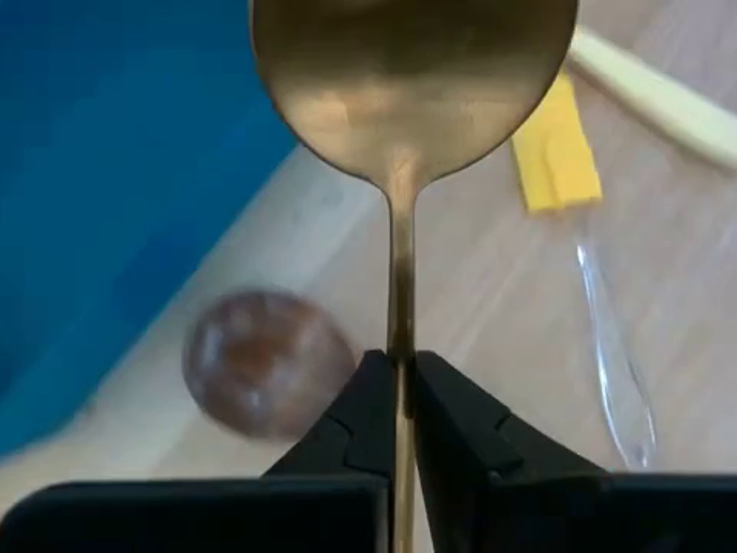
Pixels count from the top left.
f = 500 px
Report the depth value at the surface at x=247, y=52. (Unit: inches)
9.2 in
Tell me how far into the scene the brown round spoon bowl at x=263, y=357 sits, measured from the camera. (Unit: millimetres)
193 mm
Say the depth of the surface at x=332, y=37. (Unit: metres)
0.096 m
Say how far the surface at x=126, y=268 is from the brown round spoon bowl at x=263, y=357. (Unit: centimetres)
6.2 cm
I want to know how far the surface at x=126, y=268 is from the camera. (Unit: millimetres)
154 mm
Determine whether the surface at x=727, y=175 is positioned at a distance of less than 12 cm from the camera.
no
